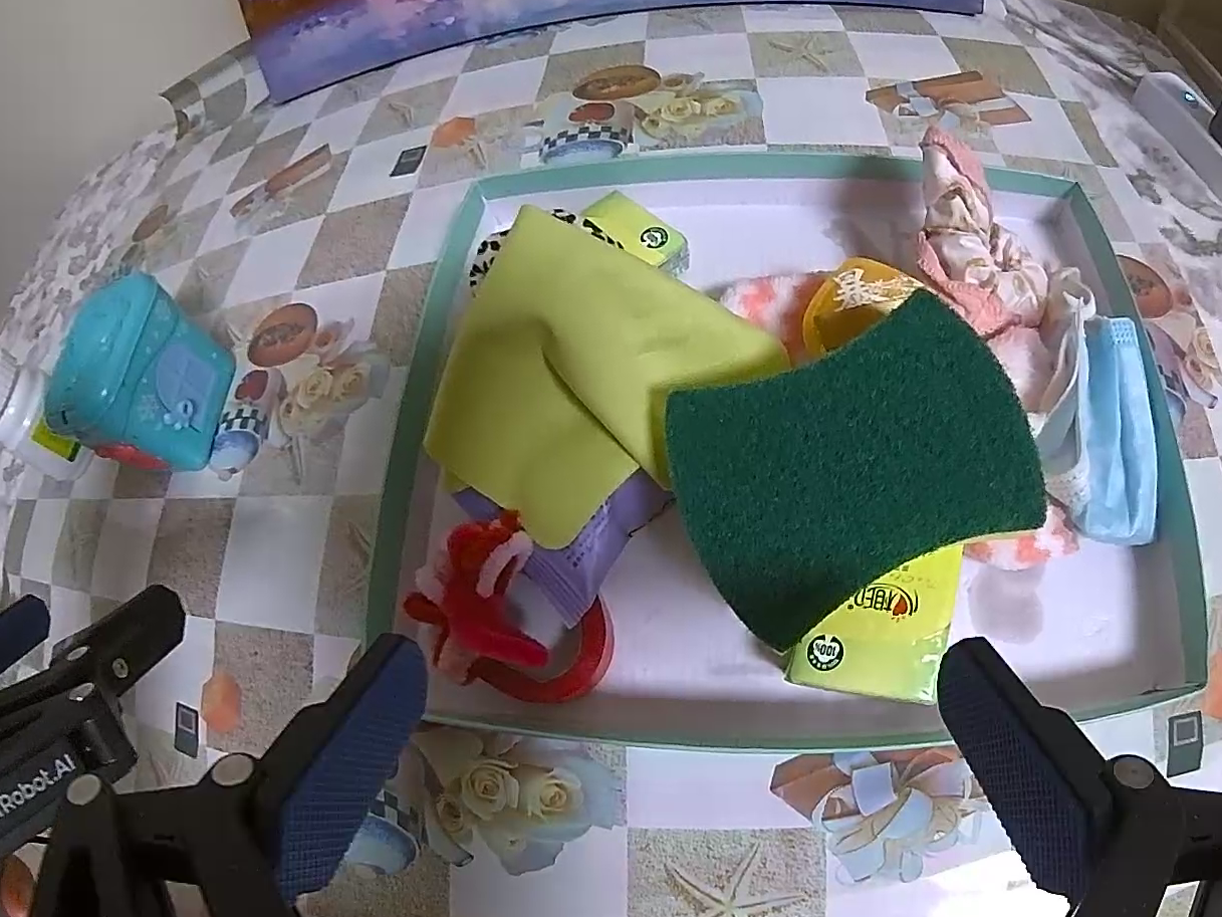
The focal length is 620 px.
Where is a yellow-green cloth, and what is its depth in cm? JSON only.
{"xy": [573, 341], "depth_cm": 17.1}
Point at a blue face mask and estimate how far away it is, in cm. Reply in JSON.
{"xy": [1115, 418], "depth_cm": 18.4}
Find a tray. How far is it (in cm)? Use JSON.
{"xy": [1120, 640], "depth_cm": 18.3}
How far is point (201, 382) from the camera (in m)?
0.251
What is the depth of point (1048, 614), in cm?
19.1
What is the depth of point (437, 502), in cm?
23.4
